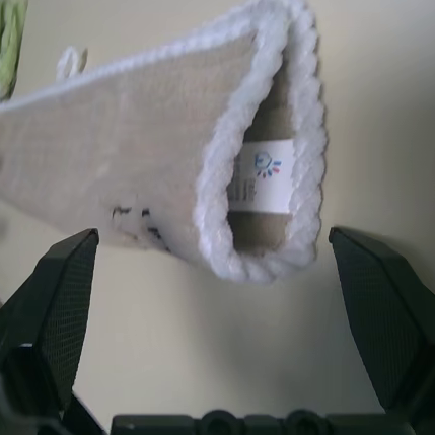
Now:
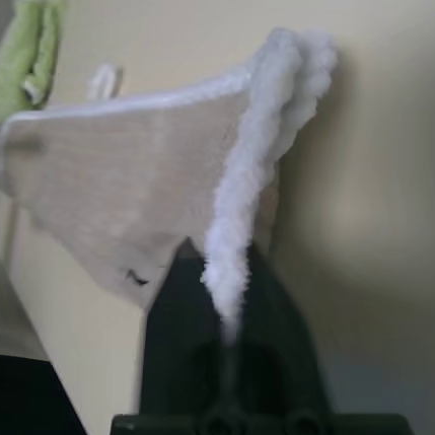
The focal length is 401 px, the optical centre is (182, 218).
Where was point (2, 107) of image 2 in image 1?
out of view
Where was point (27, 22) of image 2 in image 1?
out of view
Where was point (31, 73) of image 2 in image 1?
out of view
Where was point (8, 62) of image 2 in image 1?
out of view
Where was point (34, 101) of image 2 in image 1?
out of view
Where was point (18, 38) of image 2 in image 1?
out of view
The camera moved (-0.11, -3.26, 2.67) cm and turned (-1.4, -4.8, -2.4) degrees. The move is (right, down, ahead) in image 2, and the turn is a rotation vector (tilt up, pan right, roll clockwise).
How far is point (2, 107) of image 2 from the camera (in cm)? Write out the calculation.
Match in image 1: out of view, so can't triangulate
Depth: about 52.8 cm
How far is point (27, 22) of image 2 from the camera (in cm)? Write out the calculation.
Match in image 1: out of view, so can't triangulate
Depth: about 46.9 cm
